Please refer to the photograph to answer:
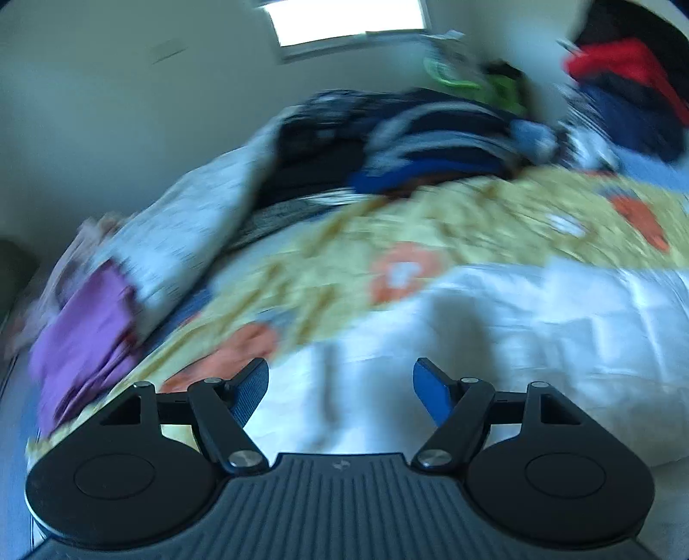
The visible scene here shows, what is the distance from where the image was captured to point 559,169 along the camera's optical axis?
0.47 metres

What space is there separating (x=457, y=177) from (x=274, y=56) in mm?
1502

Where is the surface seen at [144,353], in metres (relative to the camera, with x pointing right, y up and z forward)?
(-0.298, -0.103, 0.420)

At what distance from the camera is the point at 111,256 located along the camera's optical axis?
1.969ft

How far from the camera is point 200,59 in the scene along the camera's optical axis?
1234 millimetres

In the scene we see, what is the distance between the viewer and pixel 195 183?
32.87 inches

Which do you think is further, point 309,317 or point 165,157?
point 165,157

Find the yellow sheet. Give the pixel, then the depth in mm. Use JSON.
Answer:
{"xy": [344, 241], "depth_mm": 472}

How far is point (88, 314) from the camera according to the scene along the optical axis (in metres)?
0.44

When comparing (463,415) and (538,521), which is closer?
(538,521)

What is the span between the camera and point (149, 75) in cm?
115.1

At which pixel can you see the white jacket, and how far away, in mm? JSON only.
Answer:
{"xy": [516, 327], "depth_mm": 231}

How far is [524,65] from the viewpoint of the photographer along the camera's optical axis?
161.7cm

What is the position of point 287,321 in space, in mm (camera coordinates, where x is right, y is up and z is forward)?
(-63, -42, 378)

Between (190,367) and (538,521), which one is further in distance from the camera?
(190,367)

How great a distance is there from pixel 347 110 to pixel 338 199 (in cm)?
22.7

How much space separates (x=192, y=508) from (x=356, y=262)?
1.289 ft

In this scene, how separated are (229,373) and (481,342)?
9.94 inches

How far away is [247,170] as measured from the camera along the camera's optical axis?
660 millimetres
